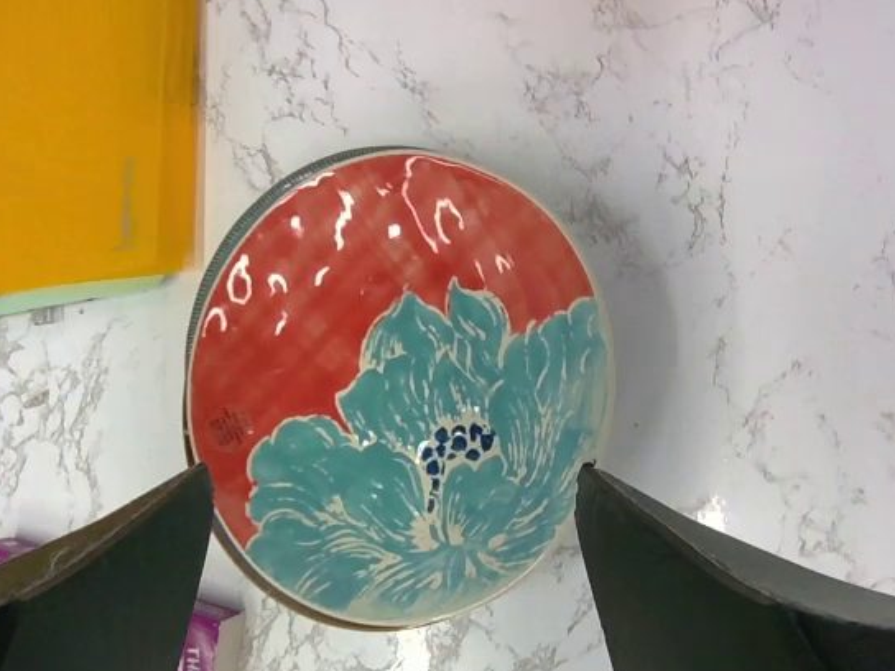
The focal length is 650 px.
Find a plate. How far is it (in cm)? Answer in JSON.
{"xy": [400, 372], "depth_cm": 30.7}
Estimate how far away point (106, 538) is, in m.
0.10
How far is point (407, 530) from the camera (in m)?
0.30
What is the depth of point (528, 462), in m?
0.27
